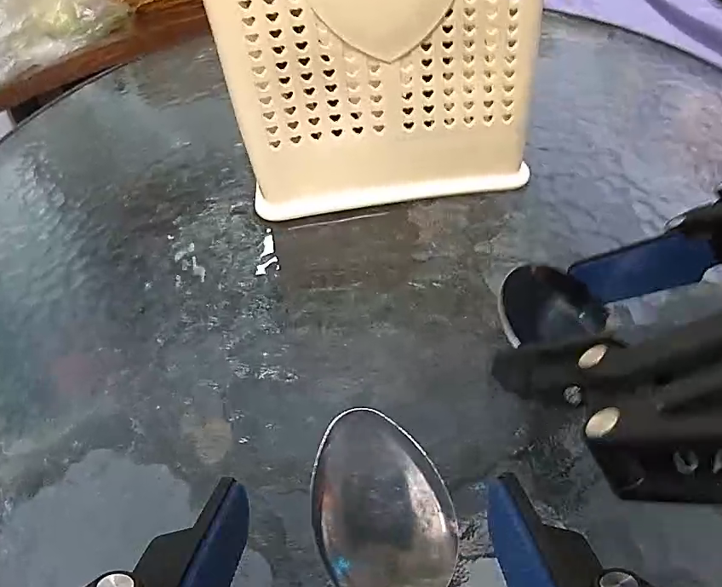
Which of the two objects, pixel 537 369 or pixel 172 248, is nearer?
pixel 537 369

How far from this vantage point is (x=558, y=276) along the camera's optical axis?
0.556ft

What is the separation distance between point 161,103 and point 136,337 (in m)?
0.276

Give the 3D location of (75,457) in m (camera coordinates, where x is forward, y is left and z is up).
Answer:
(0.160, 0.103, -0.056)

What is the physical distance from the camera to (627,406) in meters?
0.085

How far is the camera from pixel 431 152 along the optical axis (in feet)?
0.751

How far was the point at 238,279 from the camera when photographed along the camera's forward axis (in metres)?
0.219

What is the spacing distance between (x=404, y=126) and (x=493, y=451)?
5.56 inches

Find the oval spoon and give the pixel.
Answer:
(381, 526)

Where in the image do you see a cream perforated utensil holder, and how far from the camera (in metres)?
(380, 41), 0.187 metres

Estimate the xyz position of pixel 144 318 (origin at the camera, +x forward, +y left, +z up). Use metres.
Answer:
(0.208, 0.092, -0.009)

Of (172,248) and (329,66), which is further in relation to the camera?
(172,248)

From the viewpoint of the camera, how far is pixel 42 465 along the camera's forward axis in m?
0.159

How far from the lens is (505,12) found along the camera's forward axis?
18.2cm

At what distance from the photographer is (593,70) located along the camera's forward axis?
1.222 ft

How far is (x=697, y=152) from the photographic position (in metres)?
0.273

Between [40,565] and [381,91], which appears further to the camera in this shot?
[381,91]

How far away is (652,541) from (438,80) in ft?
0.612

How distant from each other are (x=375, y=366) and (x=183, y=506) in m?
0.079
